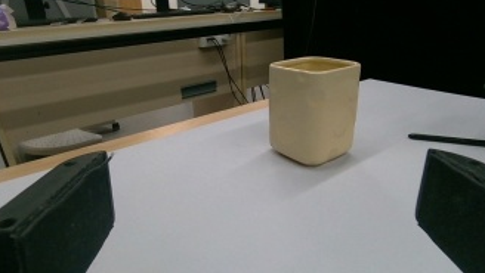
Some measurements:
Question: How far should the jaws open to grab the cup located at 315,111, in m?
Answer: About 0.098 m.

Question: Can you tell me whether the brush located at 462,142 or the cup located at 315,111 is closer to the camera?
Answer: Pretty sure it's the cup.

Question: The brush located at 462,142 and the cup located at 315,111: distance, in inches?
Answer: It's about 8.6 in.

